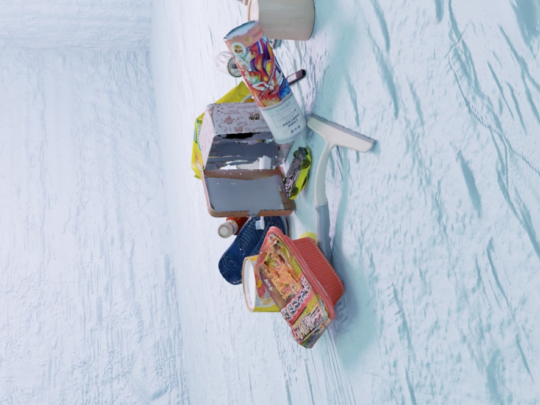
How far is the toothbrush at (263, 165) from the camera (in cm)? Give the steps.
Edge pixels: (264, 156), (263, 228)
Physical size parallel to the image plane ≈ 15.4 cm
Size in the image = √((264 - 263)² + (228 - 156)²) = 72 px
Focal length ≈ 560 px
Depth = focal length × physical size / size in the image = 560 × 15.4 / 72 = 119.8 cm
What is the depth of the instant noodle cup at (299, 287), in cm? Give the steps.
Edge pixels: (264, 239), (332, 321)
Physical size parallel to the image plane ≈ 18.3 cm
Size in the image = √((332 - 264)² + (321 - 239)²) = 107 px
Depth = focal length × physical size / size in the image = 560 × 18.3 / 107 = 95.8 cm
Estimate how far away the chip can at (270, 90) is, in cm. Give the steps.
Edge pixels: (239, 25), (295, 139)
Physical size parallel to the image plane ≈ 22.5 cm
Size in the image = √((295 - 239)² + (139 - 25)²) = 127 px
Depth = focal length × physical size / size in the image = 560 × 22.5 / 127 = 99.2 cm
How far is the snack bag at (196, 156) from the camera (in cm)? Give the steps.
Edge pixels: (246, 86), (191, 169)
Physical size parallel to the image plane ≈ 24.2 cm
Size in the image = √((246 - 191)² + (169 - 86)²) = 100 px
Depth = focal length × physical size / size in the image = 560 × 24.2 / 100 = 135.5 cm
